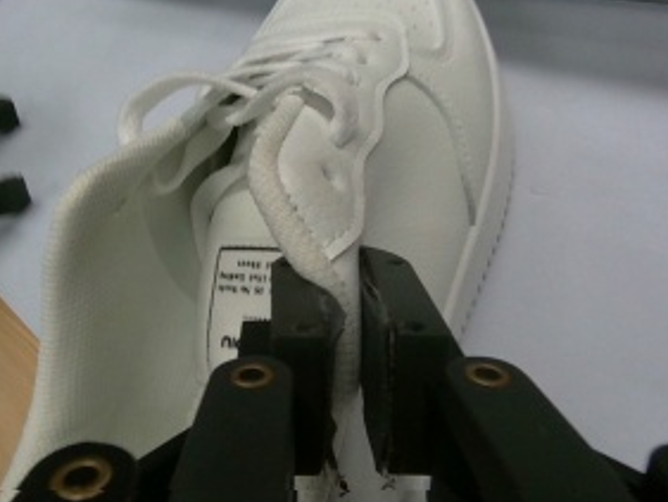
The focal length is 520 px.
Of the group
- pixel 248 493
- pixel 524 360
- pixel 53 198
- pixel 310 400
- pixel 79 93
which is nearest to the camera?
pixel 248 493

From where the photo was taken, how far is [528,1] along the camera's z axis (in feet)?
0.773

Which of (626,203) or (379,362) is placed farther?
(626,203)

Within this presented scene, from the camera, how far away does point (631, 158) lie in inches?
7.43

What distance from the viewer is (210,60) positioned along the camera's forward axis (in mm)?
298

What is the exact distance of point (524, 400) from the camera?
0.067 metres

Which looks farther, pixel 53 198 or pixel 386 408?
pixel 53 198

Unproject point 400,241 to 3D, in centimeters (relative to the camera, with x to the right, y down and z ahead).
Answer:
(1.7, -0.2, 13.9)

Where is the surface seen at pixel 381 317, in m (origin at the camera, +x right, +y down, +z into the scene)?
(0.007, 0.011, 0.084)

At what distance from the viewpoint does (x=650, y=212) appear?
17.8cm

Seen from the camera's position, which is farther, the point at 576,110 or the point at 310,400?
the point at 576,110

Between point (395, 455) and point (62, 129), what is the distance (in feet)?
1.067

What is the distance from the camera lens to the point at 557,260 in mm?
181

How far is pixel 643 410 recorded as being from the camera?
0.154 m

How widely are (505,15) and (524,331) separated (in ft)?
0.478

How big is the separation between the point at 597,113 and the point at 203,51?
0.708ft

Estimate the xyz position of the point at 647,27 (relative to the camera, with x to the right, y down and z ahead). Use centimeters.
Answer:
(12.0, -8.6, 21.0)

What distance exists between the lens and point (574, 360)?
16.6 cm

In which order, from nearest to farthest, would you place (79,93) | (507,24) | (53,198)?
(507,24) → (53,198) → (79,93)

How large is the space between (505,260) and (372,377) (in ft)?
0.376

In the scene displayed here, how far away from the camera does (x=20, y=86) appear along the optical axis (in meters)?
0.369

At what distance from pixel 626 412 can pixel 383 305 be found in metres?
0.110

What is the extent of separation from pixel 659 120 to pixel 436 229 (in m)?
0.102
